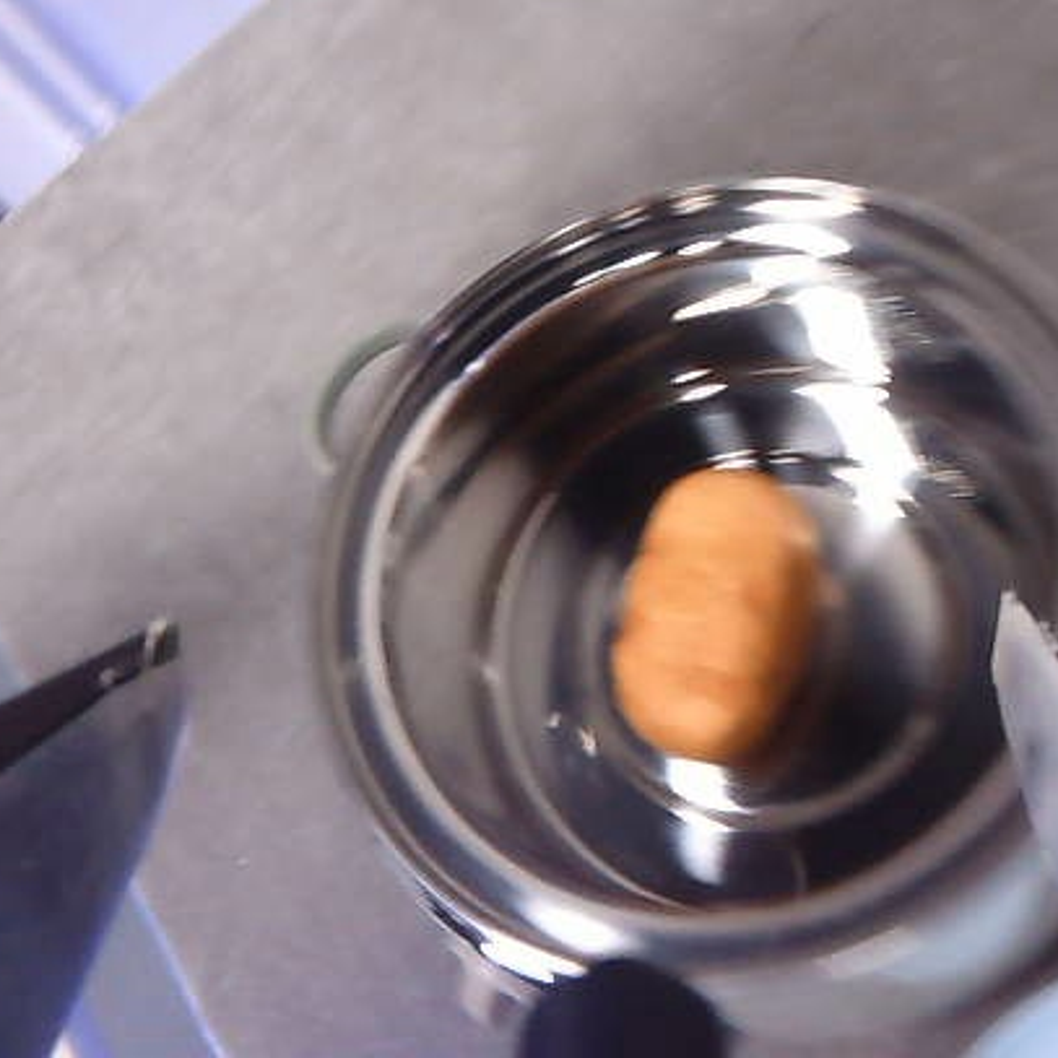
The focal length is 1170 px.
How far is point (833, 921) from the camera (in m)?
0.273
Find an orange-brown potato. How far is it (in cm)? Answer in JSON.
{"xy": [718, 612], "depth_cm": 34.4}
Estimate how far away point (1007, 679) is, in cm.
12.4
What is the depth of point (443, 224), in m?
0.607
